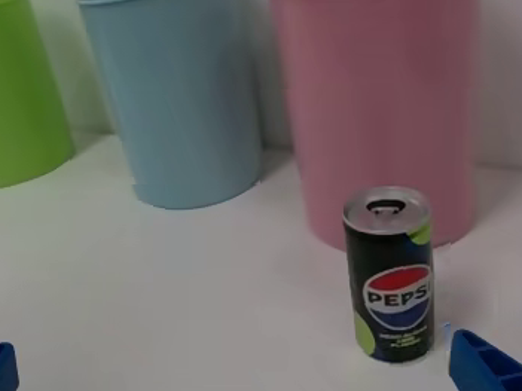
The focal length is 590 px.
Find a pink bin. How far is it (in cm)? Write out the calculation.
Pixel: (381, 81)
Endpoints: (287, 98), (475, 92)
Span in the image = sqrt((475 - 287)**2 + (98 - 92)**2) = 188 px
Physical span ~ 14.2 cm
Distance from the camera = focal length * physical span / span in the image = 590 * 14.2 / 188 = 44.6 cm
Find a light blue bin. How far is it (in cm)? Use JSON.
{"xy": [177, 83], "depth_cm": 55.3}
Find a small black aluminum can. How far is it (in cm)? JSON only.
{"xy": [390, 296], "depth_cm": 35.1}
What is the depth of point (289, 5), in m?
0.416
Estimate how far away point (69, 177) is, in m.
0.749
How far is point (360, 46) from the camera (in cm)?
40.3
